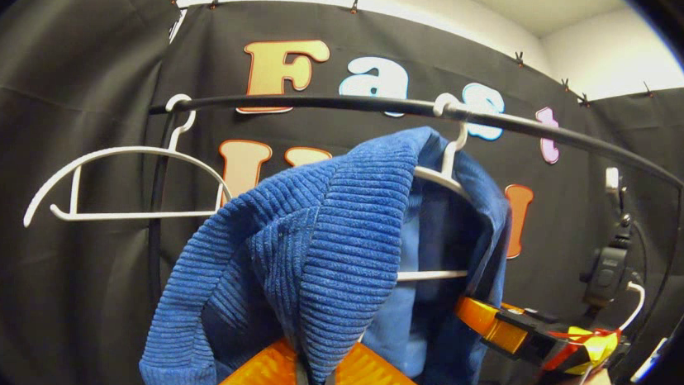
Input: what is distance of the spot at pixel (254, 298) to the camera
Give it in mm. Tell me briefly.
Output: The depth of the spot at pixel (254, 298) is 134 mm.
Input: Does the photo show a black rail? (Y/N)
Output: Y
